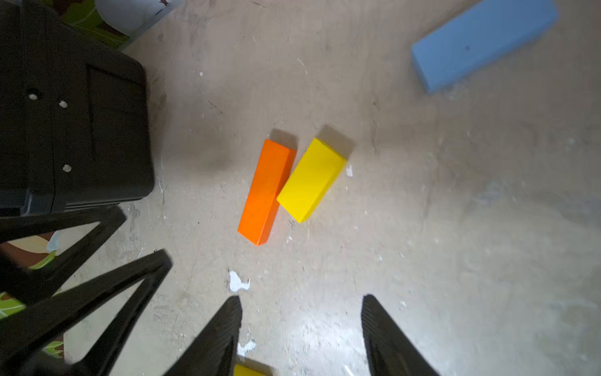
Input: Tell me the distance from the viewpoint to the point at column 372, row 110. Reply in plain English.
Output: The camera is separated from the point at column 372, row 110 by 0.162 meters.
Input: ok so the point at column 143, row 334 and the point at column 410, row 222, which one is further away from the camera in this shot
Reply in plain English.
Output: Of the point at column 143, row 334 and the point at column 410, row 222, the more remote from the camera is the point at column 143, row 334.
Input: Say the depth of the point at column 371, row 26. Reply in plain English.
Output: Seen from the camera, the point at column 371, row 26 lies at a depth of 0.162 meters.
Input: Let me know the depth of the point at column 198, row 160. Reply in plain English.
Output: Measured from the camera, the point at column 198, row 160 is 0.257 meters away.
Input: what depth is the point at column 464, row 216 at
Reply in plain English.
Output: The point at column 464, row 216 lies at roughly 0.136 meters from the camera.
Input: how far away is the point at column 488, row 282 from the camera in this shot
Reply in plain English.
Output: The point at column 488, row 282 appears at a camera distance of 0.131 meters.
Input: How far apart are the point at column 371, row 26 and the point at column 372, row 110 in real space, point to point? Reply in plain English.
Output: The vector from the point at column 371, row 26 to the point at column 372, row 110 has a length of 0.060 meters.
